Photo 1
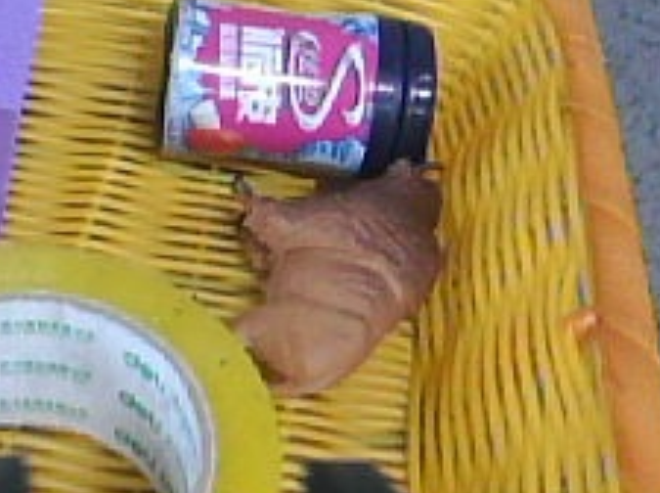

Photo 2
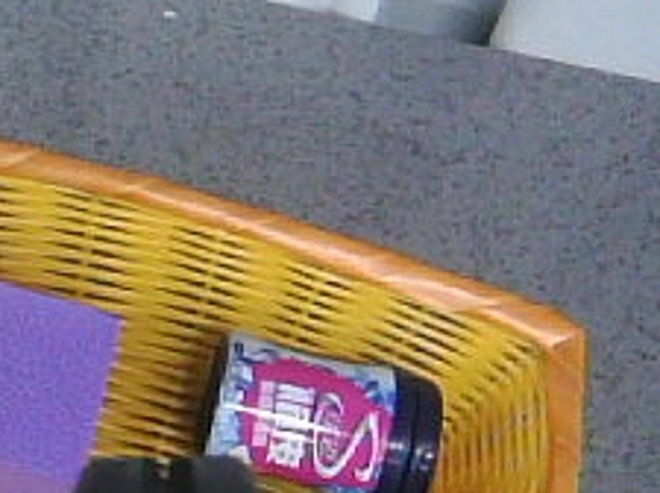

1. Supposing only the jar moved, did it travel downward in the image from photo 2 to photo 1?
no
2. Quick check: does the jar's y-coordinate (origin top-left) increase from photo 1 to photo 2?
yes
